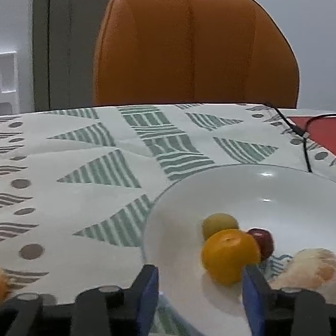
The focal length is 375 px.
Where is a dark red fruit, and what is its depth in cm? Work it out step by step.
Position in the image: (262, 241)
Endpoints: (256, 228), (270, 256)
Apparent size = sqrt((270 - 256)^2 + (256 - 228)^2) = 31 px
Real size: about 2.3 cm
Depth = focal length * real size / apparent size = 375 * 2.3 / 31 = 27.8 cm
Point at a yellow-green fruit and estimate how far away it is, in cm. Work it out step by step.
Position in the image: (219, 224)
Endpoints: (202, 229), (234, 218)
Apparent size = sqrt((234 - 202)^2 + (229 - 218)^2) = 34 px
Real size: about 2.5 cm
Depth = focal length * real size / apparent size = 375 * 2.5 / 34 = 27.6 cm
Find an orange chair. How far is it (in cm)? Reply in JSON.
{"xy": [193, 51], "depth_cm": 76.6}
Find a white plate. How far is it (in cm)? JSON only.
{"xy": [306, 191], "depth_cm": 31.5}
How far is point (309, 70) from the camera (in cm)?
119.7
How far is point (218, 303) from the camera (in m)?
0.23
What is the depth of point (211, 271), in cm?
23.8
